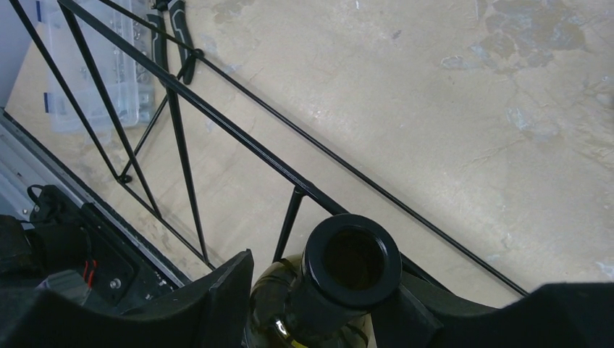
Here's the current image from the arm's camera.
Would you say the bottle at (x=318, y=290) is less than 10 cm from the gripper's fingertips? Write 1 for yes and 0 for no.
1
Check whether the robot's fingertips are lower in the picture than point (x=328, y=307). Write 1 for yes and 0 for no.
0
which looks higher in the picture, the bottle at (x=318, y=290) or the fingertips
the fingertips
